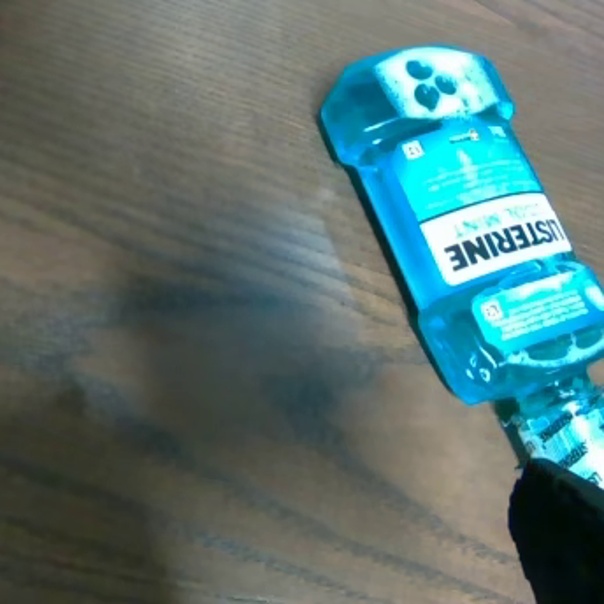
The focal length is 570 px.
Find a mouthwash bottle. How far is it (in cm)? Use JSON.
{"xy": [518, 322], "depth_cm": 18.6}
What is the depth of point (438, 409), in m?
0.208
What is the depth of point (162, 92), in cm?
22.9
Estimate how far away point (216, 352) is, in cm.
19.8
